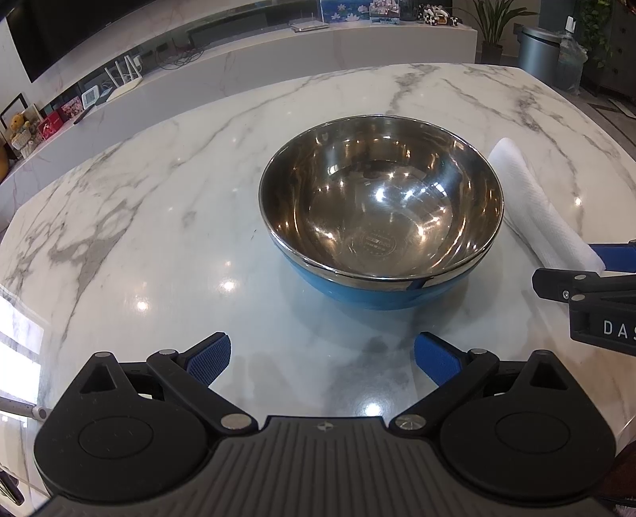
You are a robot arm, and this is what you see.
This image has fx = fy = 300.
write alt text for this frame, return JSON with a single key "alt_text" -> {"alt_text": "Open black gripper with blue finger pads in front of a metal bowl with a blue exterior on a white marble table"}
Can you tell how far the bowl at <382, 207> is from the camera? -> Approximately 18.5 centimetres.
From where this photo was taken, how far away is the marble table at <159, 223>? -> Estimated at 25.6 centimetres.
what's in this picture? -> A wrist-camera view of an open black gripper with blue pads facing a shiny metal bowl with a blue outside on a white marble table, with a white cloth and part of another gripper on the right.
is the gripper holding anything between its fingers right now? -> No, nothing between them.
